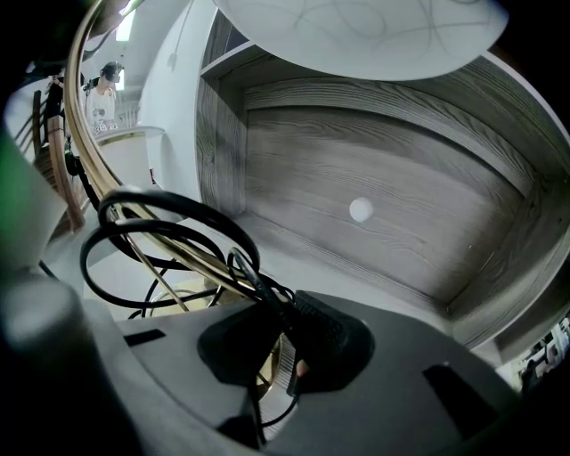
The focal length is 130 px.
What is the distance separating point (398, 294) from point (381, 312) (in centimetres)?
23.9

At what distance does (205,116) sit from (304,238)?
0.34 meters

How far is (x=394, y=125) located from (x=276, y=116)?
226 millimetres

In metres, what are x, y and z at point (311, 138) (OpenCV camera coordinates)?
(0.044, -0.170, 0.232)

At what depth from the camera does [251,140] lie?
29.6 centimetres

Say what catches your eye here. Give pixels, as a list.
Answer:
- black cord [161, 232]

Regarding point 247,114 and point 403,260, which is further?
point 247,114

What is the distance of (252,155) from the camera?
315 mm

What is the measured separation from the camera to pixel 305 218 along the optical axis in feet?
1.01

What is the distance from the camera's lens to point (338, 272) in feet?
0.82

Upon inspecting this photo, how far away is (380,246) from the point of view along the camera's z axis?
237mm

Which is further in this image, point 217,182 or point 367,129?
point 217,182

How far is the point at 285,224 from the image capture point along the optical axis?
34.6 centimetres

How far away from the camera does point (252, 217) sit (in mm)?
373

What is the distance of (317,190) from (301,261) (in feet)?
0.49

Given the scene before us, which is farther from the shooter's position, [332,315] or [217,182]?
[217,182]

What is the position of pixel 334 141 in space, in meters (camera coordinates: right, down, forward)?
(0.083, -0.154, 0.213)

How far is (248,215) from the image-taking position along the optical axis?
1.251 ft
